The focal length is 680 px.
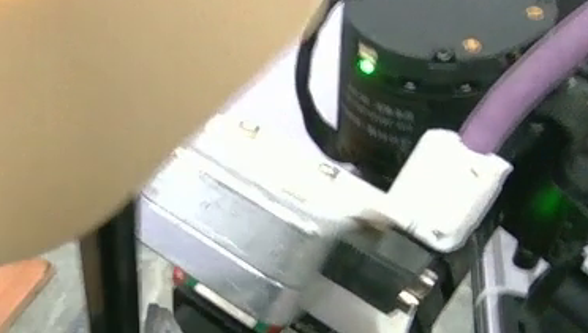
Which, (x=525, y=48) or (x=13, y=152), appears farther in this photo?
(x=525, y=48)

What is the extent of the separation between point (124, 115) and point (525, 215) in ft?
0.772

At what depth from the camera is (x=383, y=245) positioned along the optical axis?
0.136m

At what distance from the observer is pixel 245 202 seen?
13.7 centimetres

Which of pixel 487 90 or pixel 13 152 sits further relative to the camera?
pixel 487 90

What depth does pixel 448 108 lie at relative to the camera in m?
0.199

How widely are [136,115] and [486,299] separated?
660 mm

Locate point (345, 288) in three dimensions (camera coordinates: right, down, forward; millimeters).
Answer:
(10, 25, 143)

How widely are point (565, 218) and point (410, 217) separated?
0.452 feet

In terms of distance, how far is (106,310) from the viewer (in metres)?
0.087

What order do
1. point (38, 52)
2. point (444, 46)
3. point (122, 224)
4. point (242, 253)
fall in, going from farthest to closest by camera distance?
point (444, 46)
point (242, 253)
point (122, 224)
point (38, 52)

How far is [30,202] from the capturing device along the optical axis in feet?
0.194

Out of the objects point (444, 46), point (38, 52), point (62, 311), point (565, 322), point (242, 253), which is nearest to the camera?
point (38, 52)

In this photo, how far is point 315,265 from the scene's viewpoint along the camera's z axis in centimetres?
13.6

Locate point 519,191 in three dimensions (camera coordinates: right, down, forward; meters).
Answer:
(0.080, 0.010, 0.269)

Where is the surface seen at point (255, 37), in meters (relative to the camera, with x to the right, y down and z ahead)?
(-0.004, -0.013, 0.071)

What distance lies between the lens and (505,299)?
67.2 cm

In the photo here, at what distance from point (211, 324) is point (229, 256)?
4.8 centimetres

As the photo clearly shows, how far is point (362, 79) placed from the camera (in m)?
0.202

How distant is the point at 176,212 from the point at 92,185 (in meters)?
0.081

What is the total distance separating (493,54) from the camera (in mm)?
187

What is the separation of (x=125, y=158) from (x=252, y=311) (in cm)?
8.4

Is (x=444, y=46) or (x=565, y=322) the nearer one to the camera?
(x=444, y=46)
